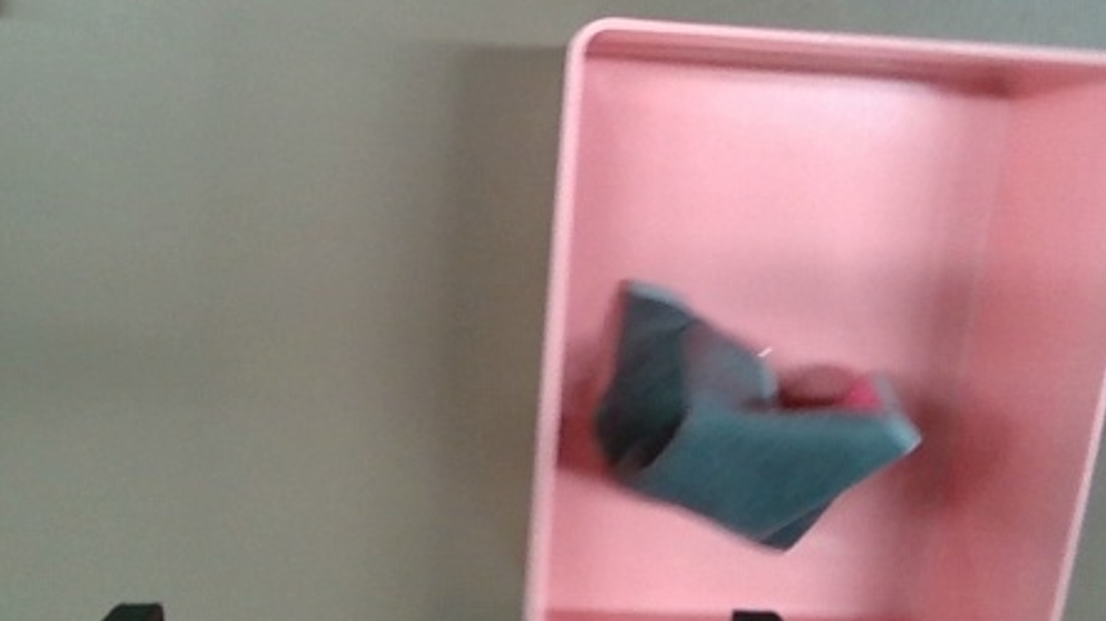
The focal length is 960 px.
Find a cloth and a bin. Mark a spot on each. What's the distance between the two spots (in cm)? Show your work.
Cloth: pixel (743, 441), depth: about 40.3 cm
Bin: pixel (1084, 330), depth: about 42.6 cm
Gap in the image plane: about 16.5 cm
Depth gap = 42.6 - 40.3 = 2.3 cm
Distance = sqrt(gap in the image plane^2 + depth gap^2) = sqrt(16.5^2 + 2.3^2) = 16.7 cm
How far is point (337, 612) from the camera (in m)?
0.526
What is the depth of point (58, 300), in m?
0.476
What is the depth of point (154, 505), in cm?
50.5
